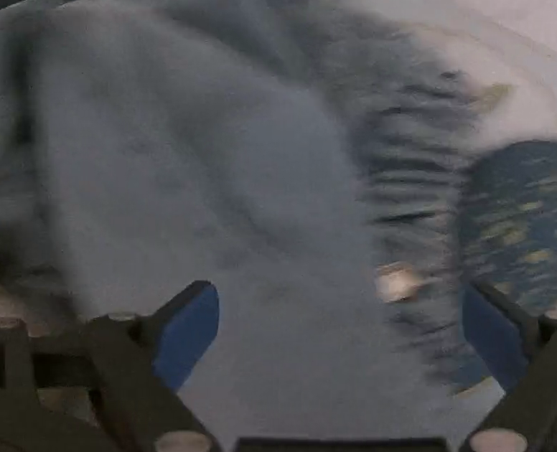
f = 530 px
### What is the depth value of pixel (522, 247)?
21.6 cm.

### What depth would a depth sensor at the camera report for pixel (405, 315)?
21.1 cm.

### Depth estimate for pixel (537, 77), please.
25.5 cm.

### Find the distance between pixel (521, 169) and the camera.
23.3 cm.

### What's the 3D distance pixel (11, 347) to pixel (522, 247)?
20.3 cm.

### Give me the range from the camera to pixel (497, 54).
26.8 cm.

